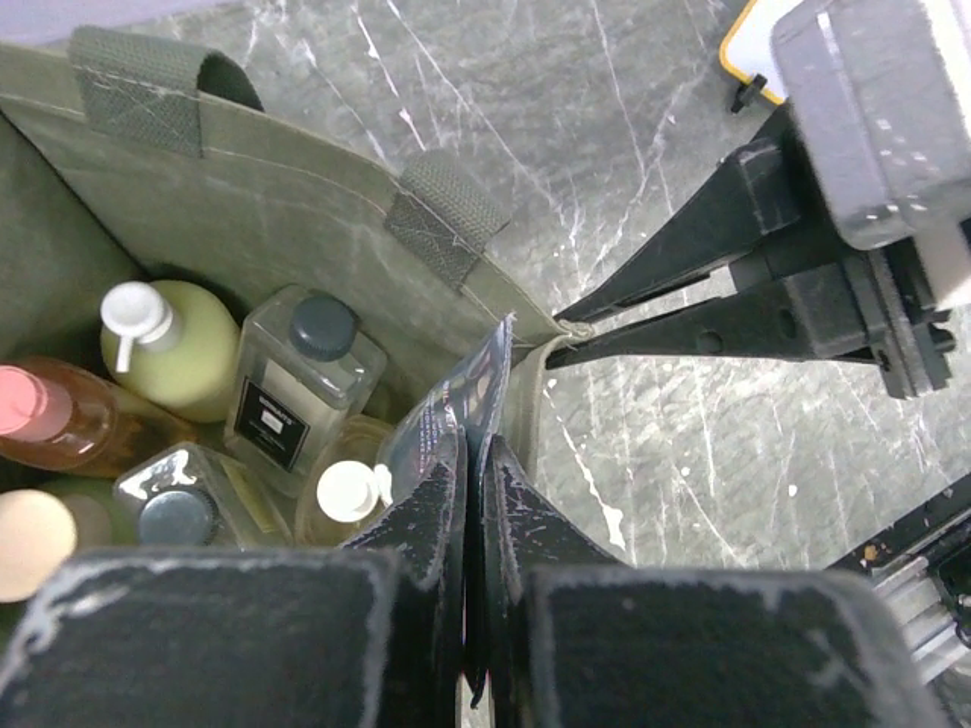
the dark cap @ column 322, row 325 grip opening = 0.034 metres
camera range to the orange bottle @ column 72, row 423 = 0.287 metres
the dark cap @ column 322, row 325 camera range = 0.320 metres
